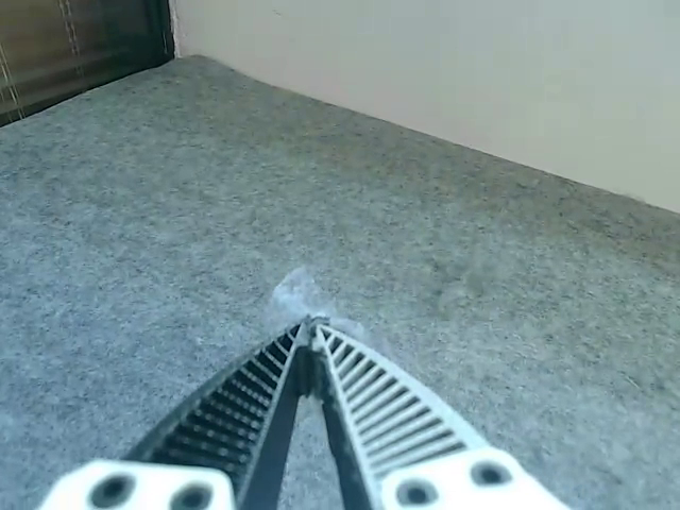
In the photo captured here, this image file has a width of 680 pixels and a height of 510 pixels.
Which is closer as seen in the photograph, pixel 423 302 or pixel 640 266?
pixel 423 302

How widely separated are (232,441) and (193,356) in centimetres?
19.8

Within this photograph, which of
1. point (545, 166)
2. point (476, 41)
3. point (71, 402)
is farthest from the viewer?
point (545, 166)

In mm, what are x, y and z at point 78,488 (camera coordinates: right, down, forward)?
(-38, 34, 70)

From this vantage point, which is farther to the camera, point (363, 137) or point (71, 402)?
point (363, 137)

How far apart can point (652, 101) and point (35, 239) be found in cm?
48.3

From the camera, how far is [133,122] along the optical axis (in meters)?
0.46

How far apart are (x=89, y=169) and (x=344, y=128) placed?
23.8 centimetres

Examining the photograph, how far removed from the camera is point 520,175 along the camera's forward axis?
450 mm

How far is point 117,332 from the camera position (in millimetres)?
282

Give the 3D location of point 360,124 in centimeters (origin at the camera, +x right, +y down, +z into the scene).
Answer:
(2.2, -13.5, 49.8)

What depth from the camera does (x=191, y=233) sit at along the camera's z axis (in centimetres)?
35.1

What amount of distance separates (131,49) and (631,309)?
0.58 meters

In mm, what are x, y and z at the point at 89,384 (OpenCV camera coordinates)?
(-133, 69, 256)

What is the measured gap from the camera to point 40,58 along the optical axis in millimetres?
514

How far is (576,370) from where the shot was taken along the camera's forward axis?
288 millimetres

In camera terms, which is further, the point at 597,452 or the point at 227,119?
the point at 227,119

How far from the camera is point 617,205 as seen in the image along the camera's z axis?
42.6 cm

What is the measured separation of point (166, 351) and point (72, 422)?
5.6cm

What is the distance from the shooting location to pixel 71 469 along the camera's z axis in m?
0.22

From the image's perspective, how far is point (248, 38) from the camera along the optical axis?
0.54 metres

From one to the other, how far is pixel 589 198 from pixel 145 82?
1.543ft

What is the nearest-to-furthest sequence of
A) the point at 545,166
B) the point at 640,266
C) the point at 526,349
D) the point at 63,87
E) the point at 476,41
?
the point at 526,349, the point at 640,266, the point at 476,41, the point at 545,166, the point at 63,87
